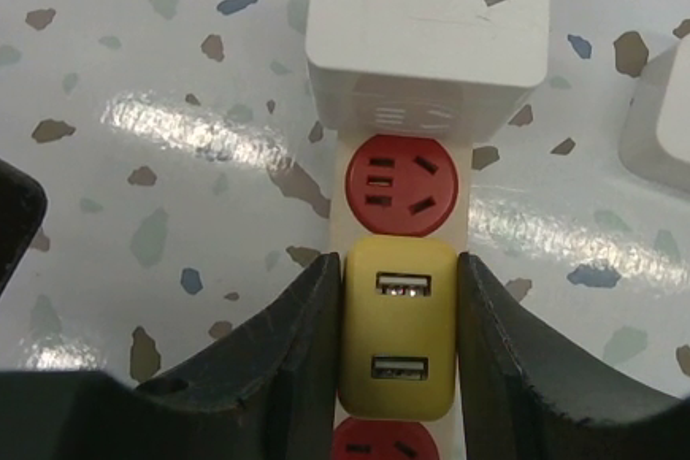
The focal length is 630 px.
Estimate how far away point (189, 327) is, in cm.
22.2
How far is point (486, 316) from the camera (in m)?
0.10
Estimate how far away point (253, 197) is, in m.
0.23
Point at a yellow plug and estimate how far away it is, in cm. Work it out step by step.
Location: (397, 370)
Edge pixels: (395, 420), (404, 237)
Apparent size = sqrt((404 - 395)^2 + (420 - 237)^2) = 183 px
Real size: about 3.9 cm
Distance = focal length * real size / apparent size = 630 * 3.9 / 183 = 13.4 cm
